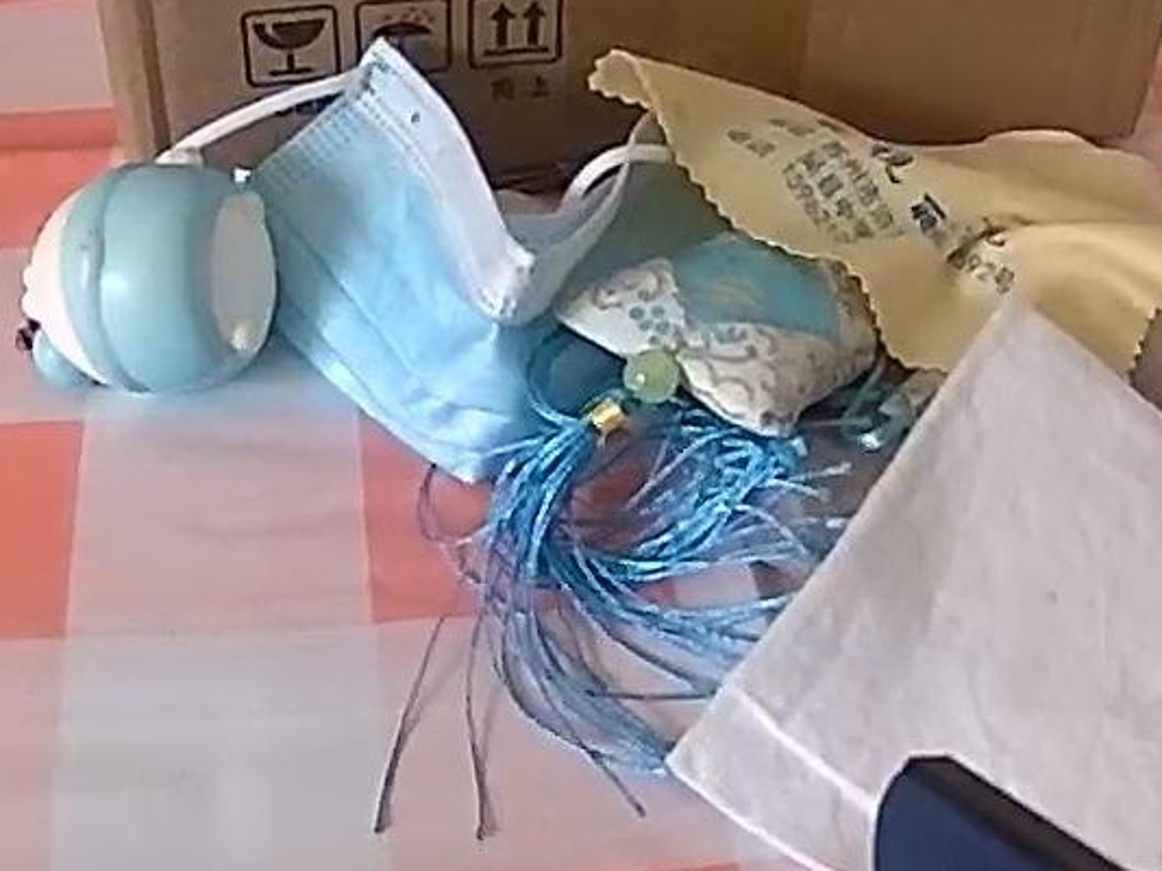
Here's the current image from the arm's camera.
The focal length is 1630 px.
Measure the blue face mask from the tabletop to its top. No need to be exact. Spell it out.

fifty millimetres

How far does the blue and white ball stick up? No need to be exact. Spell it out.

forty-two millimetres

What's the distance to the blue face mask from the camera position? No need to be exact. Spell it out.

three hundred thirteen millimetres

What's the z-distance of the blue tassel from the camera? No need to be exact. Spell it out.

two hundred eighty-seven millimetres

